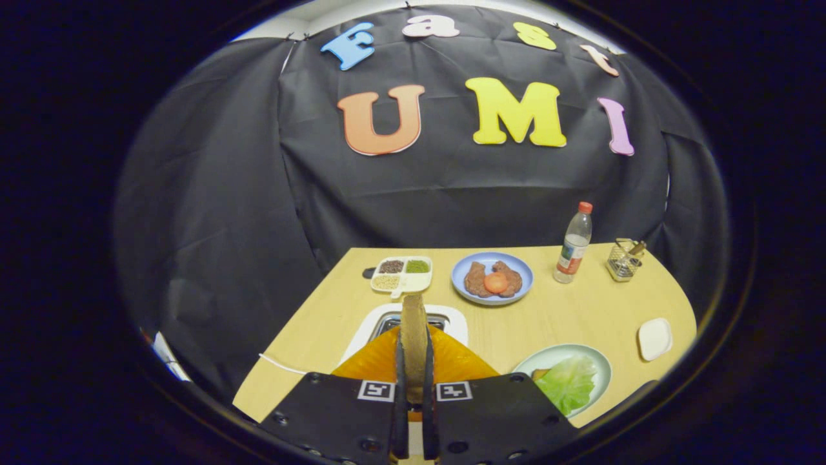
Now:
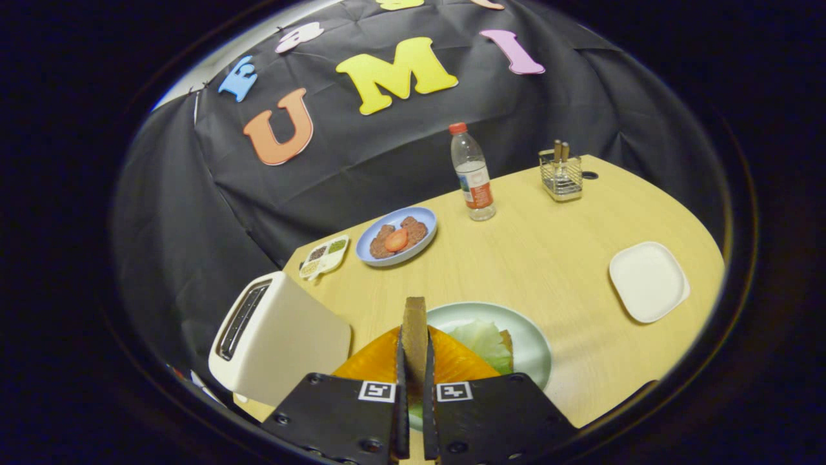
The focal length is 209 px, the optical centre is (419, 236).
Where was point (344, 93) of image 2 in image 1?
[462, 111]
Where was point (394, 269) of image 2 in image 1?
[493, 309]
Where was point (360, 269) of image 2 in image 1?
[452, 300]
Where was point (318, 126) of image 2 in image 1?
[425, 133]
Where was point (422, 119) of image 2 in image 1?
[524, 168]
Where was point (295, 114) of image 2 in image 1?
[405, 110]
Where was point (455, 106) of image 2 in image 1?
[555, 166]
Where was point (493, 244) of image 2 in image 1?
[572, 304]
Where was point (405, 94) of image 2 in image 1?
[520, 138]
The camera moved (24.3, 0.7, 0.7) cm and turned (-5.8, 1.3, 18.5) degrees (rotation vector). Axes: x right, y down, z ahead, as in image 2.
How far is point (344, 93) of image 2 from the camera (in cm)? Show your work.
In image 1: (462, 111)
Lens distortion: too large to triangulate
Depth by eye ≈ 53.0 cm
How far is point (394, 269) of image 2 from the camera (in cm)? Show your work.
In image 1: (493, 309)
Lens distortion: too large to triangulate
Depth by eye ≈ 41.8 cm
